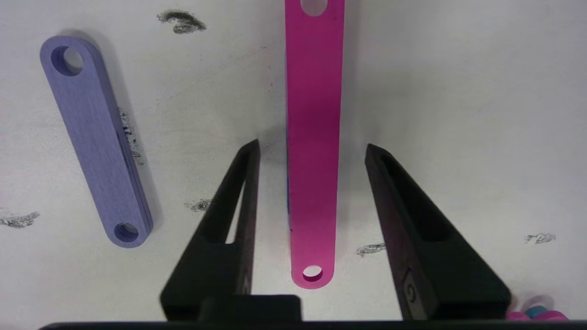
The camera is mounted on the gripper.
Determine the distance from the purple bar at (93,137) to the pink bar at (314,137). Reply in plain English.
Answer: In the real scene, the purple bar at (93,137) and the pink bar at (314,137) are separated by 8.5 cm, point to point.
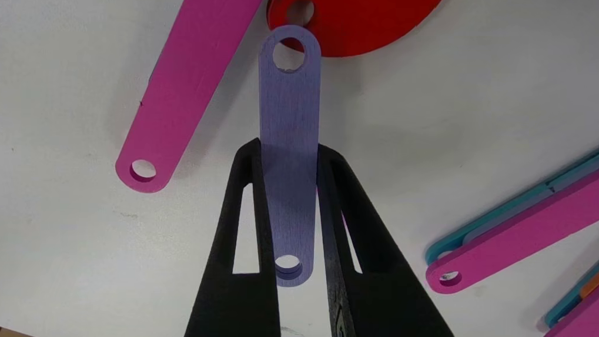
Determine the distance from the short purple bar at (290,136) to the pink bar at (195,66). Reply in plain English.
Answer: In the real scene, the short purple bar at (290,136) and the pink bar at (195,66) are separated by 3.7 cm, point to point.
